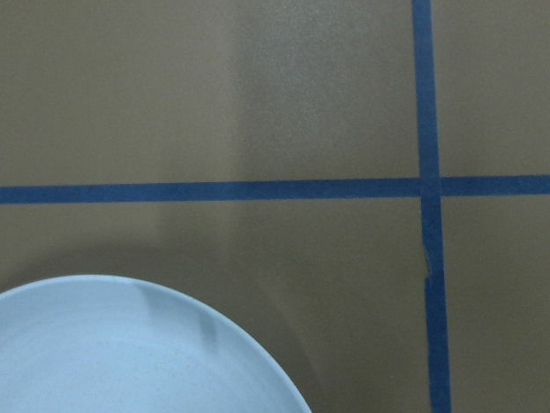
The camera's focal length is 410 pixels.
sensor-to-pixel [406, 76] distance: 21.6 cm
range to pixel [317, 63]: 22.0 cm
lens-to-pixel [502, 11] distance: 21.6 cm
pixel [1, 206] range from camera: 22.4 cm
Euclidean pixel [408, 360]–pixel [169, 303]: 11.9 cm
3D distance between pixel [406, 76] and pixel [1, 206]: 23.1 cm
